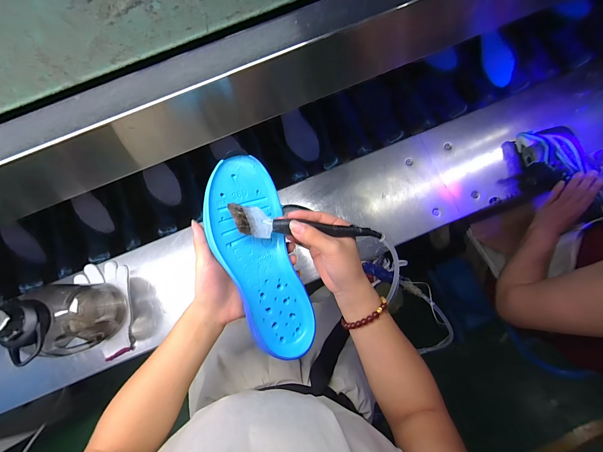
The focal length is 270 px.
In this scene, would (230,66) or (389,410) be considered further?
(389,410)

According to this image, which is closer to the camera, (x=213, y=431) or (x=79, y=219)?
(x=213, y=431)

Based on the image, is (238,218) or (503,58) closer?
(238,218)

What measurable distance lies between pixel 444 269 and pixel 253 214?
118.8cm

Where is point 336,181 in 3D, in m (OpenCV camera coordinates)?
(0.087, -0.111, 0.683)

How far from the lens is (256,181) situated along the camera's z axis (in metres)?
0.34

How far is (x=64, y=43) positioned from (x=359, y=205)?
0.57m

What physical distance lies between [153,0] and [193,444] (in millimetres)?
432

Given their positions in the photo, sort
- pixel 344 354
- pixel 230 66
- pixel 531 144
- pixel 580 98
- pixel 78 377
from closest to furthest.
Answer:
1. pixel 230 66
2. pixel 344 354
3. pixel 78 377
4. pixel 531 144
5. pixel 580 98

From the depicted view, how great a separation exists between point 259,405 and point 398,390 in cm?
16.8

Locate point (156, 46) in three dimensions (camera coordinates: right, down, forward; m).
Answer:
(-0.150, -0.187, 0.284)

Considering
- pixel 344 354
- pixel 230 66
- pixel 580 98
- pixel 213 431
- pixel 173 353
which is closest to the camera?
pixel 213 431

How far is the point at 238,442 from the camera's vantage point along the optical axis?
217mm

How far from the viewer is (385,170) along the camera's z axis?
0.70 m

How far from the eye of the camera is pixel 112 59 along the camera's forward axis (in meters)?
0.28

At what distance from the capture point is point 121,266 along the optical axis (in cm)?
64.8

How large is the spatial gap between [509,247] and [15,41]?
3.420ft

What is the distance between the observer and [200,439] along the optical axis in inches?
8.84

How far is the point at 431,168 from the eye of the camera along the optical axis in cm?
71.3

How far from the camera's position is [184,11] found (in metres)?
0.29

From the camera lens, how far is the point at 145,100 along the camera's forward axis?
0.876 ft

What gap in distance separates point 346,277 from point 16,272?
90.1cm

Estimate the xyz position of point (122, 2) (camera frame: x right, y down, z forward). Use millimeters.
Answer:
(-194, -243, 296)
